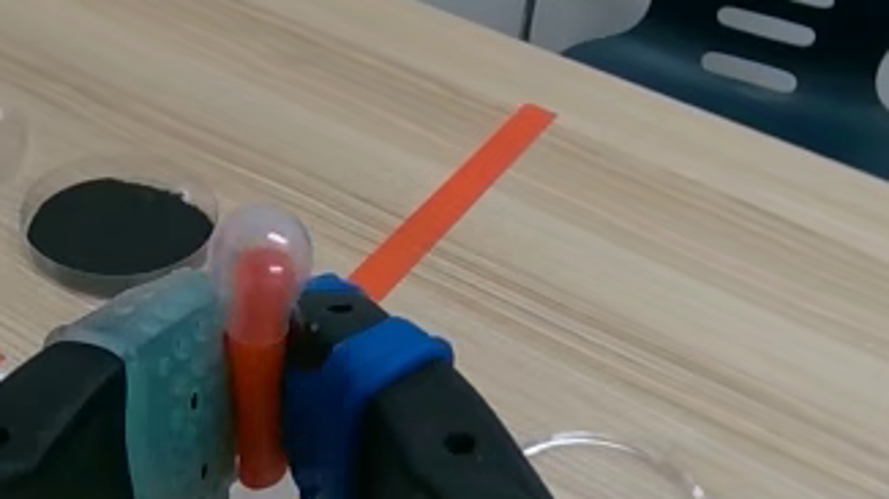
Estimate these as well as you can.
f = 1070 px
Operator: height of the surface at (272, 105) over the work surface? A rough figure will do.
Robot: 0 centimeters
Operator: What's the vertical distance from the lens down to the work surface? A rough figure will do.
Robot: 33 centimeters
